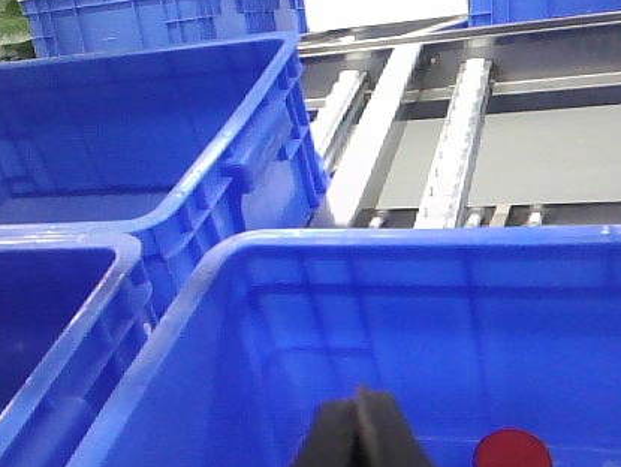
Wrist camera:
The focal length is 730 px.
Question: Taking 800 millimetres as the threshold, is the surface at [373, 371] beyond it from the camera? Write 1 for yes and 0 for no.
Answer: 0

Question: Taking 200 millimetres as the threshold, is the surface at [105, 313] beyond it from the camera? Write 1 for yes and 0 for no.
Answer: 1

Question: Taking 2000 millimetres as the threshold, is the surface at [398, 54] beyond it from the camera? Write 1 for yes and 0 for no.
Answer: 0

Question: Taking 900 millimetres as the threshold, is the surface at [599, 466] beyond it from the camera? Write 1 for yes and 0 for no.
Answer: 0

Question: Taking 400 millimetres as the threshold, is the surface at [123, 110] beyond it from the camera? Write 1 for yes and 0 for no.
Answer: 1

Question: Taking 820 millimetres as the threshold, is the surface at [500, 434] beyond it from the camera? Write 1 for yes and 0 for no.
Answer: 0

